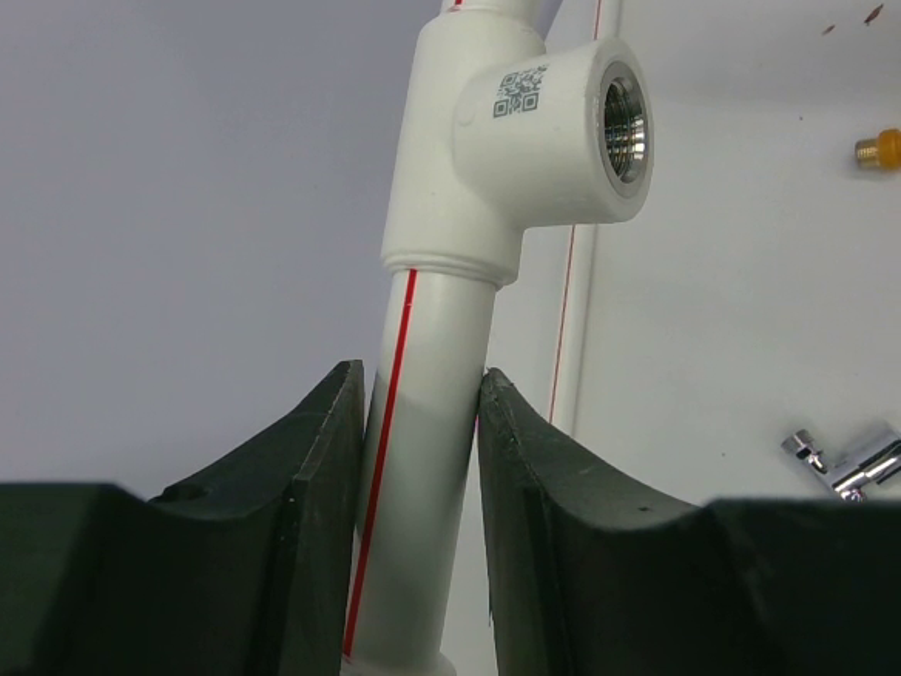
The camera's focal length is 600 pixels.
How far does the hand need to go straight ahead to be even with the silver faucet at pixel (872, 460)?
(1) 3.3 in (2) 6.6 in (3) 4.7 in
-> 1
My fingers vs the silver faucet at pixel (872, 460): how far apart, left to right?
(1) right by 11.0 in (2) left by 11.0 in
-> 1
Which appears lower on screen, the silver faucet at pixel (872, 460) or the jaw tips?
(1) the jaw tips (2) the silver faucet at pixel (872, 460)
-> 2
